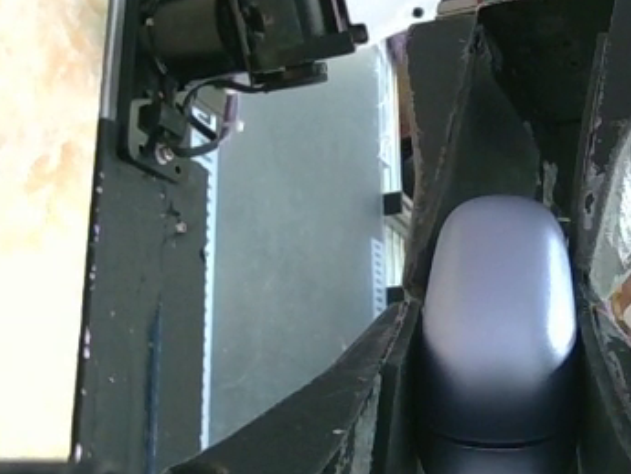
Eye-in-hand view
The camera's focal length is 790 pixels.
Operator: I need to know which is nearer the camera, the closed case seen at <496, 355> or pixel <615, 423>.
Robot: Going with pixel <615, 423>.
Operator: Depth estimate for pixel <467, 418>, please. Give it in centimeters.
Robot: The camera is 11.7 cm from pixel <467, 418>.
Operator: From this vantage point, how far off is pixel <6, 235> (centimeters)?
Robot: About 46.1 cm.
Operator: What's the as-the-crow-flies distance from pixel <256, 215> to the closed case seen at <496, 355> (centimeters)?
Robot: Around 60.0 cm, point to point.
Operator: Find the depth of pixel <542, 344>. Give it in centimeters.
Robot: That's 11.6 cm.
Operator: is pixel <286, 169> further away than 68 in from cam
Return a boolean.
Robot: False
